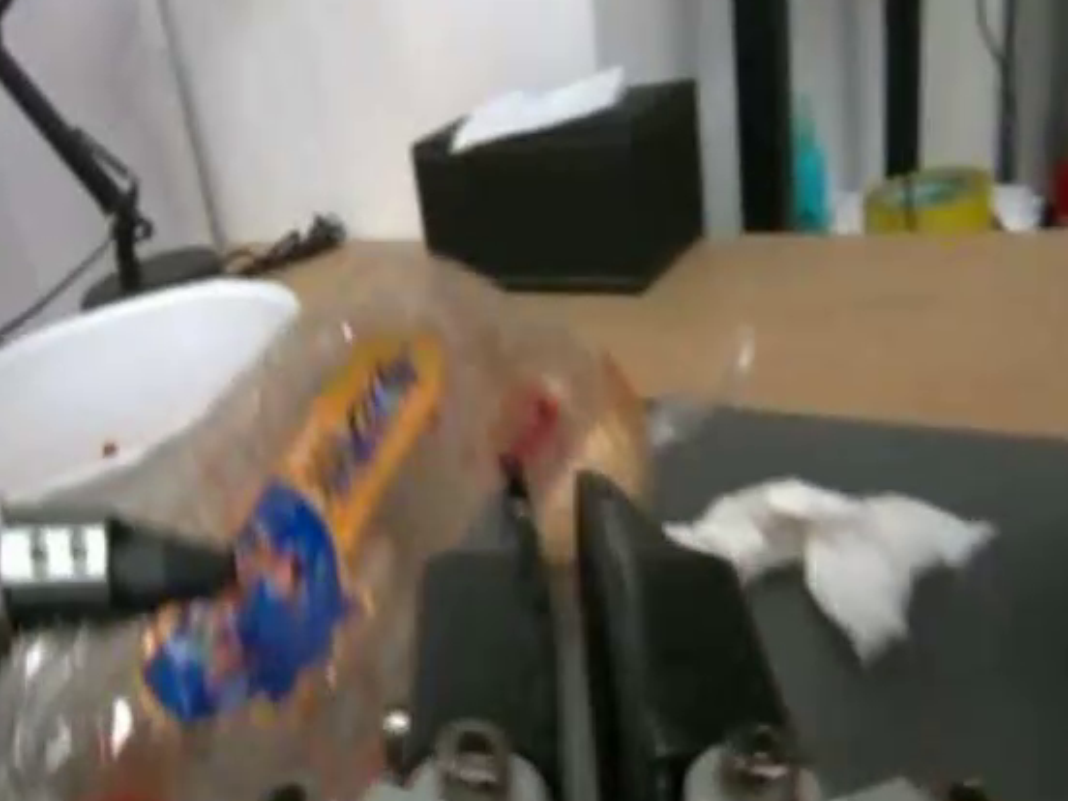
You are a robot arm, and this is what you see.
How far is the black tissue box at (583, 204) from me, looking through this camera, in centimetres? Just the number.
71.8
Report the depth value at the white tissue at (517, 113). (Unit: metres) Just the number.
0.748
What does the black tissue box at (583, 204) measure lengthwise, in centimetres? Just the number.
22.9
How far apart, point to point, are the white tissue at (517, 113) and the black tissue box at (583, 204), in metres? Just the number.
0.085
